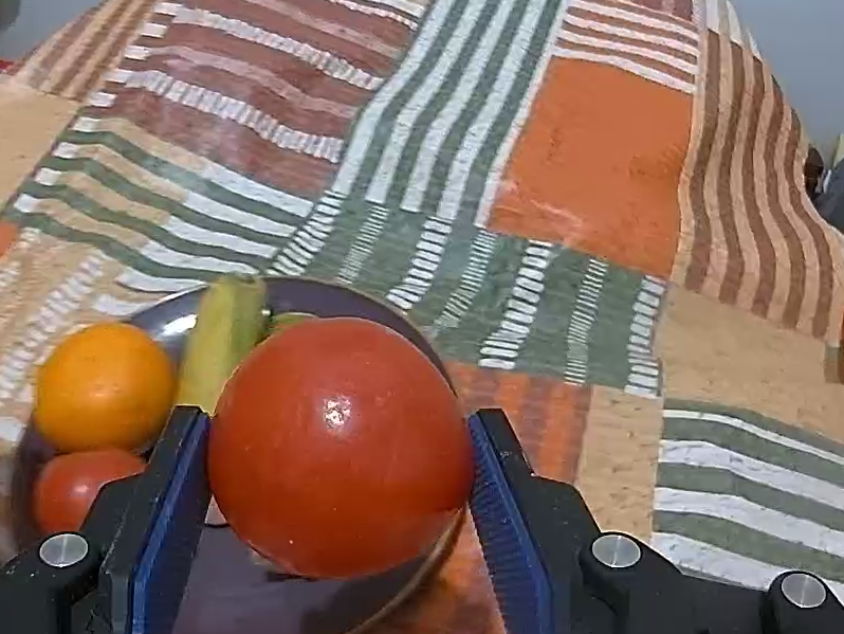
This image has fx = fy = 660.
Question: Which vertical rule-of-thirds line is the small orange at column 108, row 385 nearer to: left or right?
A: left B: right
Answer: A

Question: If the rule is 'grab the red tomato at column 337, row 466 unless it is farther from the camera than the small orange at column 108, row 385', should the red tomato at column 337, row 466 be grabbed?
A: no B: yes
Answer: B

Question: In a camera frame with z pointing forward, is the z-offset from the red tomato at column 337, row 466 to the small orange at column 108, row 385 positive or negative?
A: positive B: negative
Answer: A

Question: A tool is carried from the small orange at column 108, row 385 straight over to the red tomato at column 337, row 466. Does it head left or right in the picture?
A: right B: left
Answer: A

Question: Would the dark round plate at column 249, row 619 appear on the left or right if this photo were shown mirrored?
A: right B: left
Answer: A

